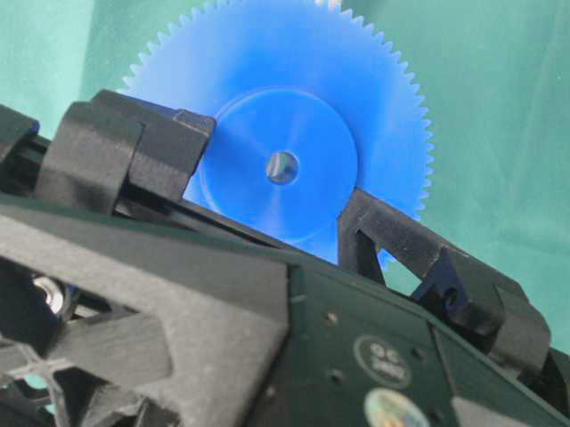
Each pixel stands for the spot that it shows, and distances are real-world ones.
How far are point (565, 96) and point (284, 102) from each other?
0.17 metres

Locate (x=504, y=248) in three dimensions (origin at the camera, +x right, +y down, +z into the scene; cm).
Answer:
(11.1, 1.4, 28.7)

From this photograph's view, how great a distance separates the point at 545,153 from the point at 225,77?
0.588 ft

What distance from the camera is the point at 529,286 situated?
11.44 inches

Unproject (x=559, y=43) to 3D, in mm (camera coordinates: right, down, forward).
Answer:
(126, -81, 262)

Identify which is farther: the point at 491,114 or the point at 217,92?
the point at 491,114

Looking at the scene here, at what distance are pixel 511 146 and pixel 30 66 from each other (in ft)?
0.76

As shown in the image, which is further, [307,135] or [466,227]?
[466,227]

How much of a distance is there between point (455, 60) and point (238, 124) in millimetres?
146

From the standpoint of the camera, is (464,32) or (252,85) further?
(464,32)

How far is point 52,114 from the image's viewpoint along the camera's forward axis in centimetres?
27.8

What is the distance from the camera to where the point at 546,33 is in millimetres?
262

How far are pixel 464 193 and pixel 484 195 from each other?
0.01 metres

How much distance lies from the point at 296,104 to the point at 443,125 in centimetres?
13.7

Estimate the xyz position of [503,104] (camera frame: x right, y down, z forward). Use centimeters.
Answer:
(10.5, -5.5, 27.2)

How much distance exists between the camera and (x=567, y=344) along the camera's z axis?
11.59 inches

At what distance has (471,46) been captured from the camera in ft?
0.88

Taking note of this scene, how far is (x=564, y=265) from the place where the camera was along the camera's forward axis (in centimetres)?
28.7

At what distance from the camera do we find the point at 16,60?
0.27 meters

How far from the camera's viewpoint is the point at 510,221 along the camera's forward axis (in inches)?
11.21

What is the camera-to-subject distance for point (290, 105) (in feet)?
0.52
